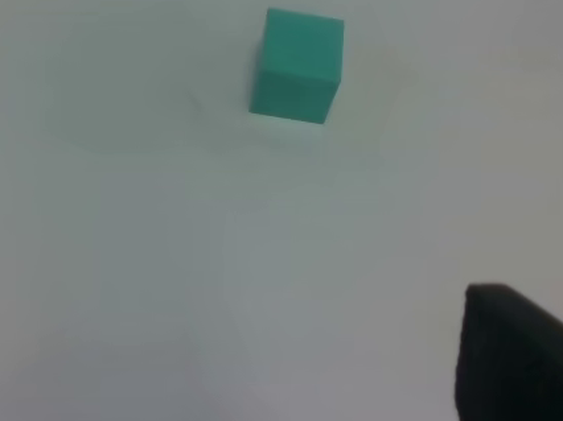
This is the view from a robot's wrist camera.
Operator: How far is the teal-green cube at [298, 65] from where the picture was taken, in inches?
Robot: 15.2
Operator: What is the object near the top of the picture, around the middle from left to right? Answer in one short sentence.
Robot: It is a teal-green block.
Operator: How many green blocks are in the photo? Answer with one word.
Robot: One
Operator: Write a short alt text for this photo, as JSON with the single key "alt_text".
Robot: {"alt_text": "A teal-green block on a plain pale grey surface, with a dark shape at the lower right edge."}
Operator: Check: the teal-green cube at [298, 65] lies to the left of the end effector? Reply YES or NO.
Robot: NO.
